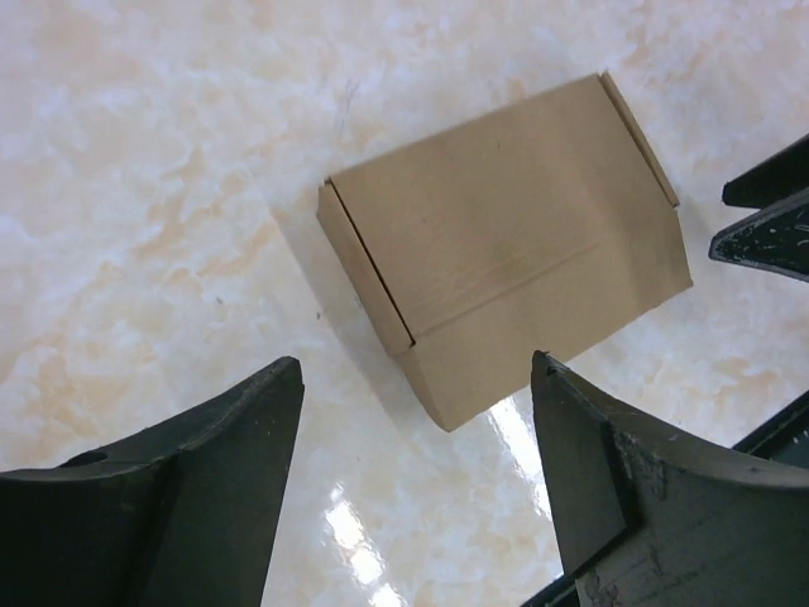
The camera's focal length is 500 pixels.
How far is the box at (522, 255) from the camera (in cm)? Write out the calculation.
Real span ≈ 13.4 cm
Opposite edges: (455, 127), (574, 356)
Span in the image = √((574 − 455)² + (356 − 127)²) = 258 px
Distance = focal length × real span / span in the image = 500 × 13.4 / 258 = 26.0 cm
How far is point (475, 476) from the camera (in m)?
0.282
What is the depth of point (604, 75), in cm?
28.5
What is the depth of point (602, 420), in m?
0.093
